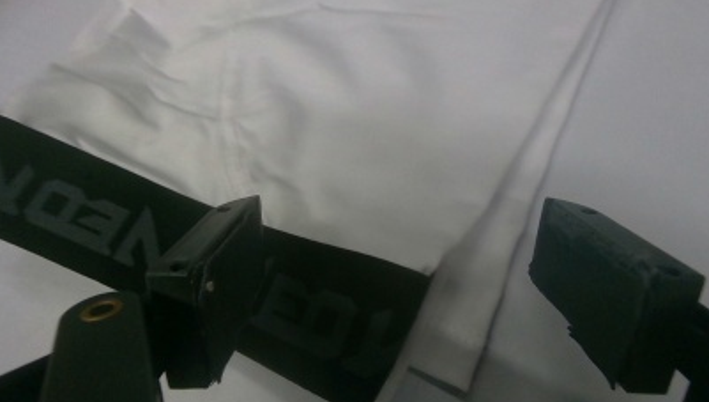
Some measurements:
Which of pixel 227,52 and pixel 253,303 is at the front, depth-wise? pixel 253,303
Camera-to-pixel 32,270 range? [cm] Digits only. 14.6
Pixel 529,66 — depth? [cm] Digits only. 14.0
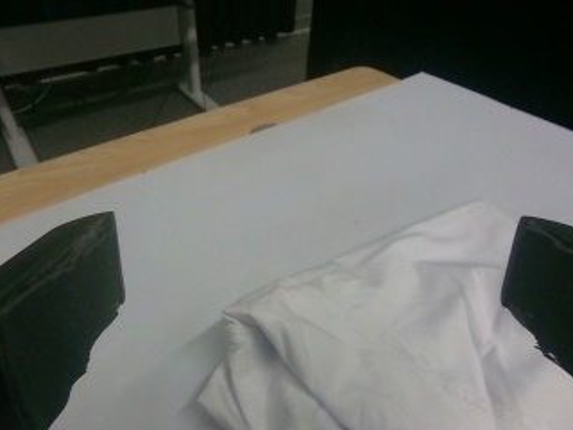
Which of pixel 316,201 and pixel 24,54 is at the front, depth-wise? pixel 316,201
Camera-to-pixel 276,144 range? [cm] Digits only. 36.9
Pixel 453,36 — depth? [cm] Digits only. 101.9
